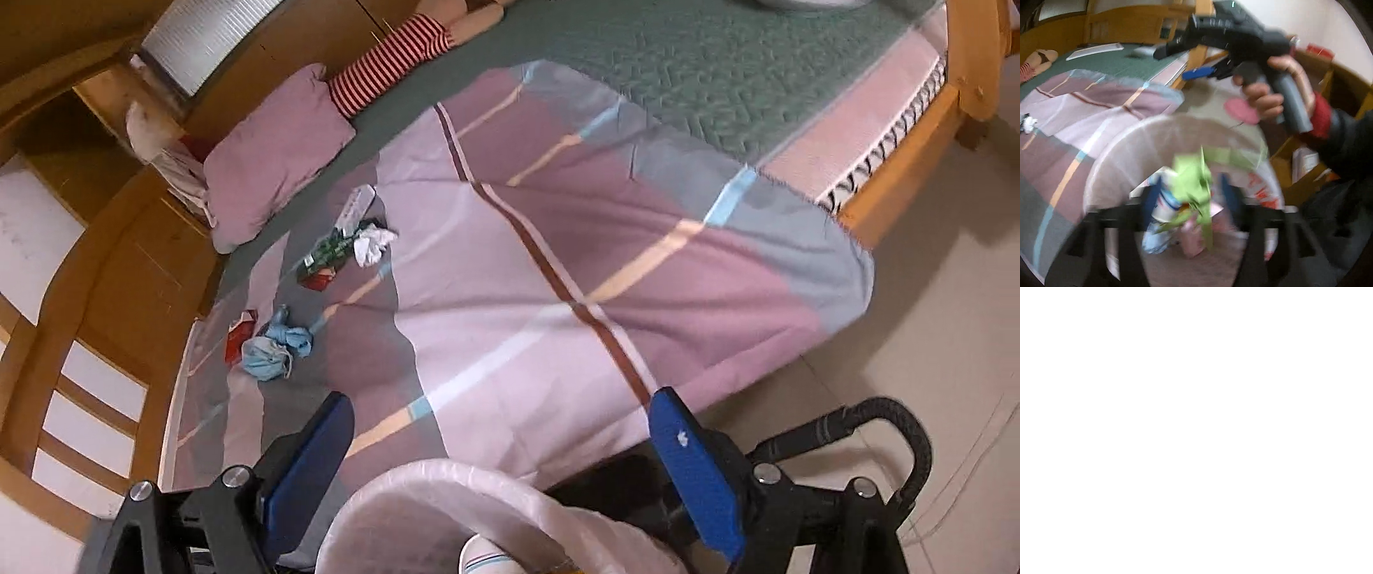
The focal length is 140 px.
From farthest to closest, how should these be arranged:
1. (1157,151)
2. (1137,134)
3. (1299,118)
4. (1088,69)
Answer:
1. (1088,69)
2. (1157,151)
3. (1137,134)
4. (1299,118)

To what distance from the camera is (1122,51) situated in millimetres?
760

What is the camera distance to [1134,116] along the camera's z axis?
30.4 cm

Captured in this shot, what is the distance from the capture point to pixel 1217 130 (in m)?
0.243

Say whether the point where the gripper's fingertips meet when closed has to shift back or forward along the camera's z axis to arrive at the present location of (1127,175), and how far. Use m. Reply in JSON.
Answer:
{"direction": "forward", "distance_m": 0.076}

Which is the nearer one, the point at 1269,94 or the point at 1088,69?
the point at 1269,94

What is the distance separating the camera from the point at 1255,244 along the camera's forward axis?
0.138 ft

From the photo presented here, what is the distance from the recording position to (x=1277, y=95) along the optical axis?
0.137 metres

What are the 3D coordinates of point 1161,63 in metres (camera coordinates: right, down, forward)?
(-0.159, -0.424, 0.636)

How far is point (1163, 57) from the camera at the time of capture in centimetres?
14.0

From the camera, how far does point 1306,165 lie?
747 mm

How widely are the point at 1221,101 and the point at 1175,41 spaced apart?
125.0cm

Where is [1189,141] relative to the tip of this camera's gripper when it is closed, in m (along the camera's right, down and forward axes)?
(-0.002, -0.035, 0.134)

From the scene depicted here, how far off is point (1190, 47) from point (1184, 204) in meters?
0.236

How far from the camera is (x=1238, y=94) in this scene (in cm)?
145.1

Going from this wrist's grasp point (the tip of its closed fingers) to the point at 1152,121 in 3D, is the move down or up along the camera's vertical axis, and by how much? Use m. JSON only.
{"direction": "up", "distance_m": 0.068}

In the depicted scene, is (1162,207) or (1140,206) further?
(1162,207)

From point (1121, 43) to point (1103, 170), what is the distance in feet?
4.803

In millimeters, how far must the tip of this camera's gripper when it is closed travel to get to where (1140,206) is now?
64

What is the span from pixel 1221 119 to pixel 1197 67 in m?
0.510

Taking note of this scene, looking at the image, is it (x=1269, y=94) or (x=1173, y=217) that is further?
(x=1173, y=217)

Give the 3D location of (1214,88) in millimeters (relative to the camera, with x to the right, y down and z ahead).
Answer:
(263, -606, 1420)

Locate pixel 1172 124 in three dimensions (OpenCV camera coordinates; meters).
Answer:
(-0.031, -0.030, 0.230)

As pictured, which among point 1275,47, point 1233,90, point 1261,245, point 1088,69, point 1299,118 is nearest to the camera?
point 1261,245

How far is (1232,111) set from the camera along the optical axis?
1.208 m

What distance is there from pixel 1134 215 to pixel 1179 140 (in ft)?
0.638
